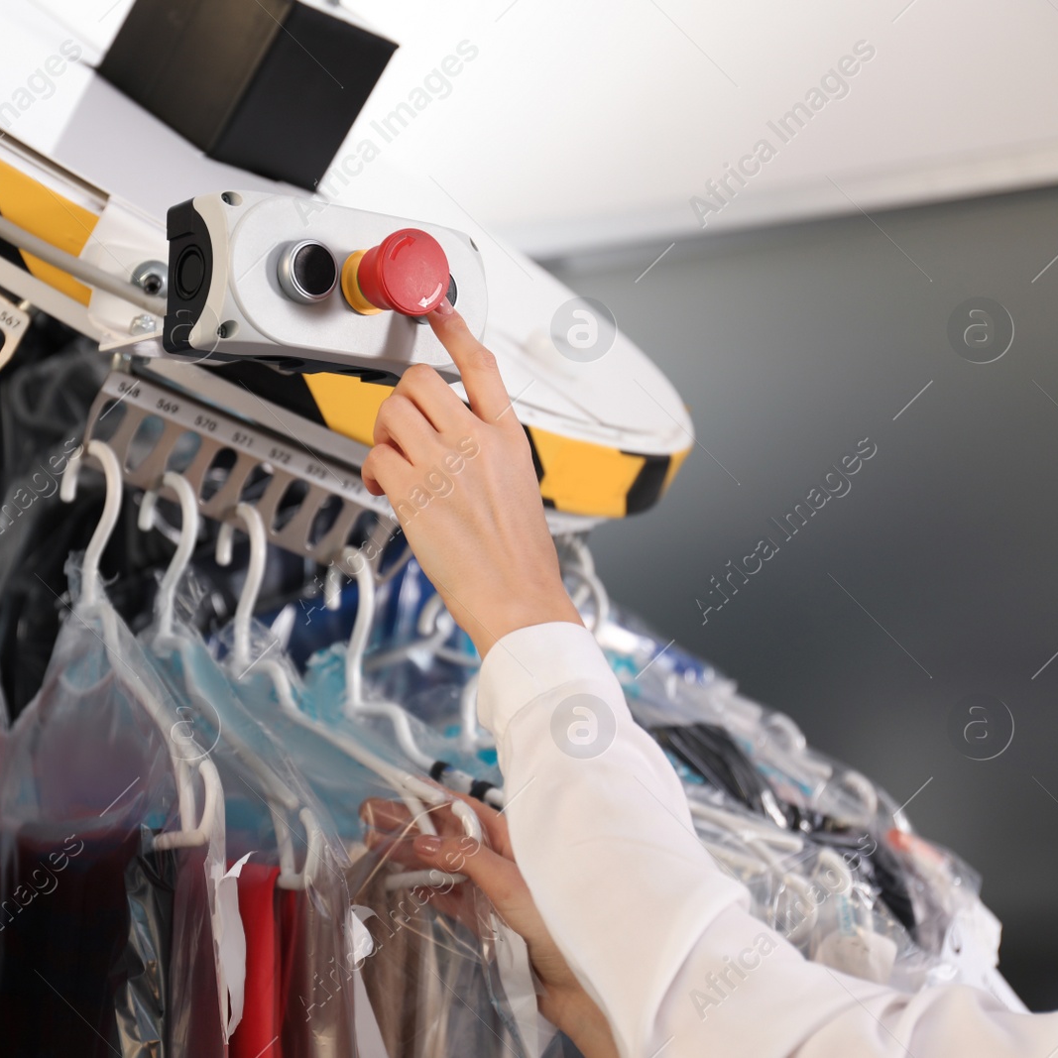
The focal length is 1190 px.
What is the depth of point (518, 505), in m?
0.585
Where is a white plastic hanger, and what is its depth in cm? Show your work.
Location: (208, 706)
Edge pixels: (152, 491), (303, 887)
Span in the image = √((303 - 152)² + (887 - 491)²) = 424 px
True span ≈ 25.2 cm
Distance from the camera = focal length · true span / span in the image = 1190 · 25.2 / 424 = 70.7 cm
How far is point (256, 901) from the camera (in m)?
0.595
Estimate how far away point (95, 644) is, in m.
0.714
